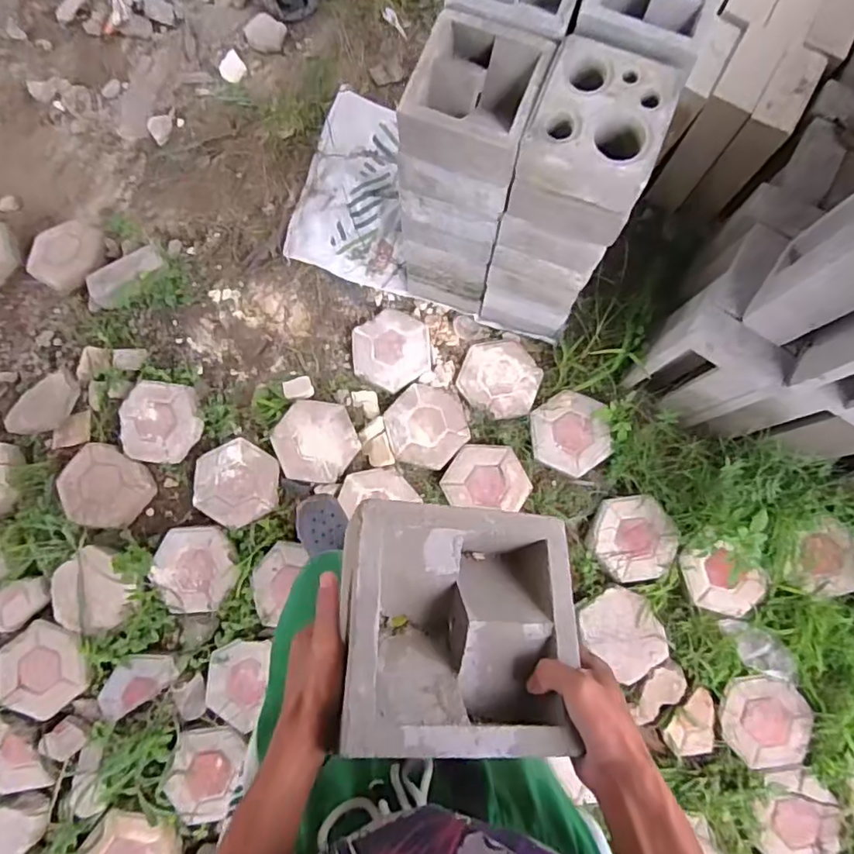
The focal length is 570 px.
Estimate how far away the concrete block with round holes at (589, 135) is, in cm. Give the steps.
Edges: (626, 50), (572, 197)
Actual span ≈ 25.0 cm
Span in the image = √((626 - 572)² + (197 - 50)²) = 157 px
Distance = focal length · actual span / span in the image = 570 · 25.0 / 157 = 90.8 cm
